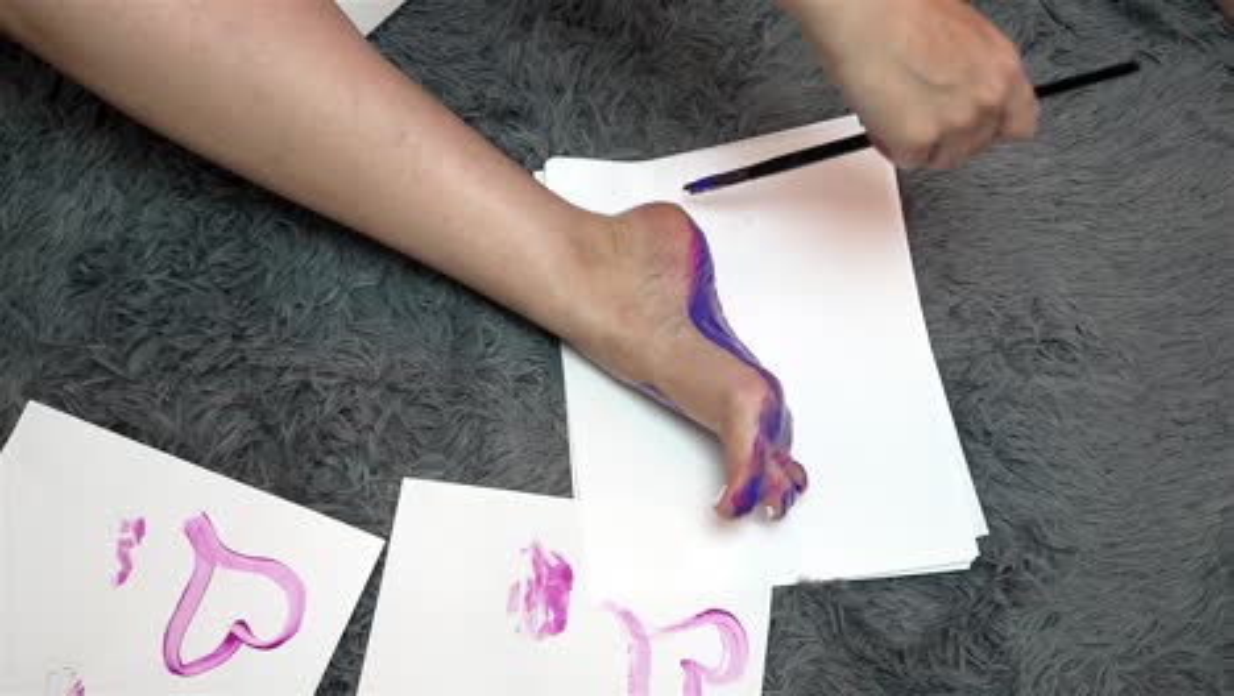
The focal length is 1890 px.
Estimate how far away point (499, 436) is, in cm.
117.6
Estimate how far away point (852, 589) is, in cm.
114.1
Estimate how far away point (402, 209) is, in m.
1.133
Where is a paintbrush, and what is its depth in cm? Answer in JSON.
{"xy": [866, 141], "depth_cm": 116.1}
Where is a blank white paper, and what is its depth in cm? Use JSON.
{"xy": [823, 362], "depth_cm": 117.1}
